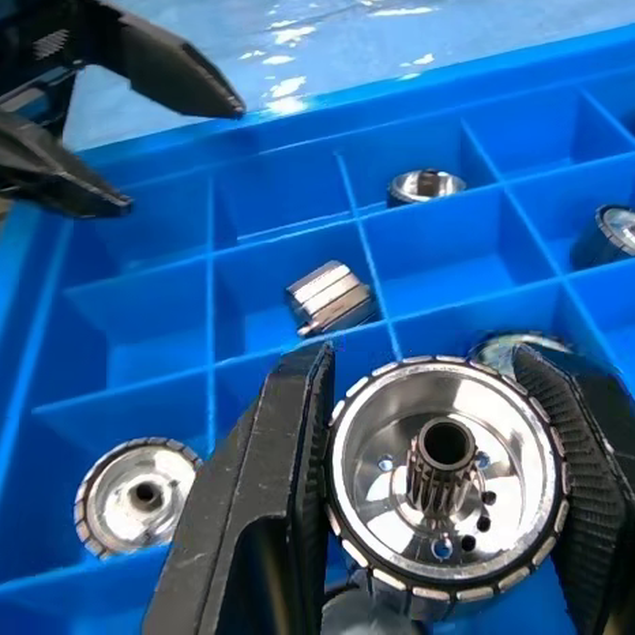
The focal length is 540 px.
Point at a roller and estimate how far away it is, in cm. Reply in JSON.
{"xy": [443, 492], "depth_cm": 7.2}
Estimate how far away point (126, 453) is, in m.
0.152
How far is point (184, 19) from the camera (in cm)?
47.5
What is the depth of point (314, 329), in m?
0.175
